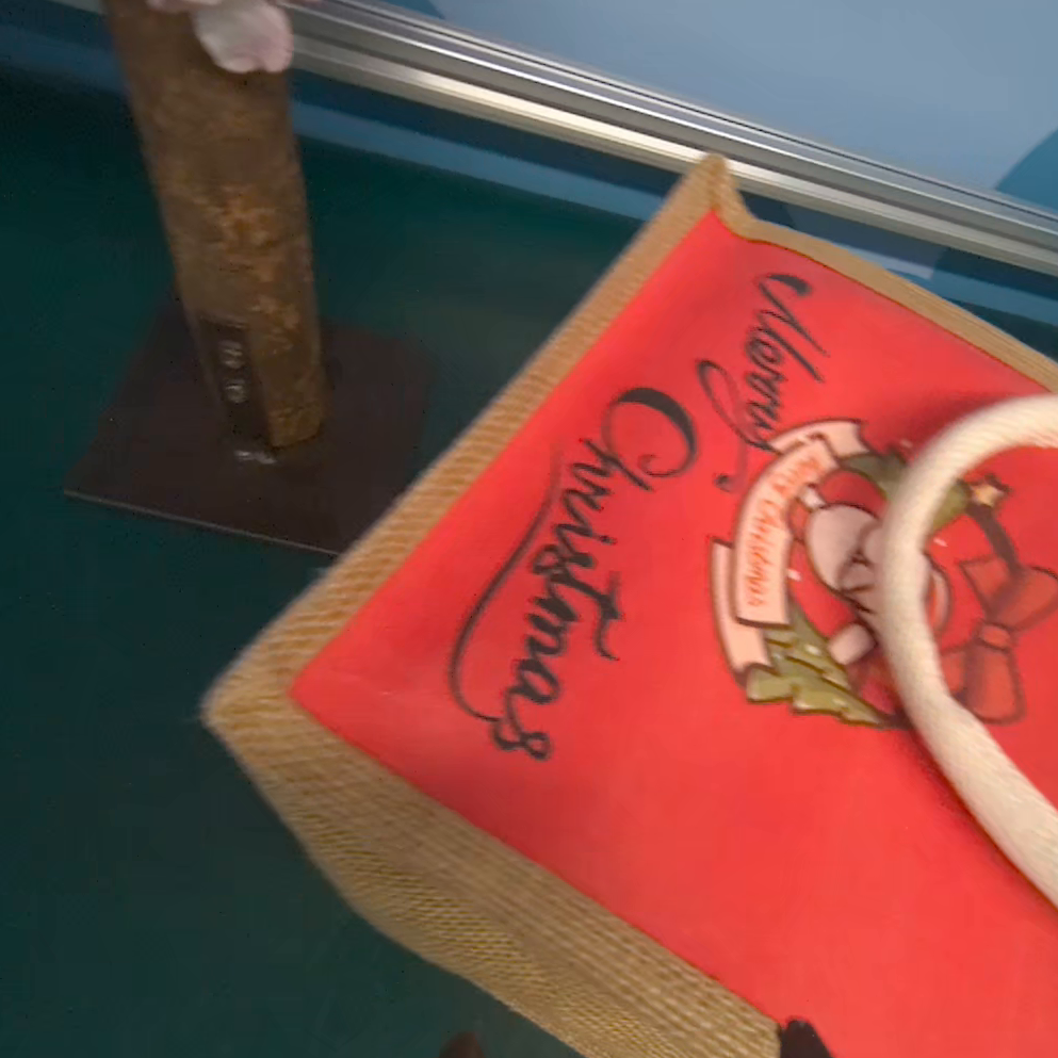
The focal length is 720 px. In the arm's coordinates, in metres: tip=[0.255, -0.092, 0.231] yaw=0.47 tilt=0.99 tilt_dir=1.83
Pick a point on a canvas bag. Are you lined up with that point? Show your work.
Canvas bag: at (1016, 822)
Going straight down, the gripper lands at: (464, 1015)
Error right in the picture ≈ 0.113 m
Error up in the picture ≈ 0.039 m
Picture right, in the arm's axes = (cos(yaw), sin(yaw)) = (cos(0.47), sin(0.47)) = (0.892, 0.453)
Picture up, in the arm's axes = (-sin(yaw), cos(yaw)) = (-0.453, 0.892)
Move = error right × picture right + error up × picture up = 0.113 × (0.892, 0.453) + 0.039 × (-0.453, 0.892) = (0.083, 0.086) m
Goal = tip + move = (0.255, -0.092) + (0.083, 0.086) = (0.338, -0.006) m
Distance to move = √(0.083² + 0.086²) = 0.120 m
Lined up (within 0.02 m)? 0.120 ≥ 0.02, so no
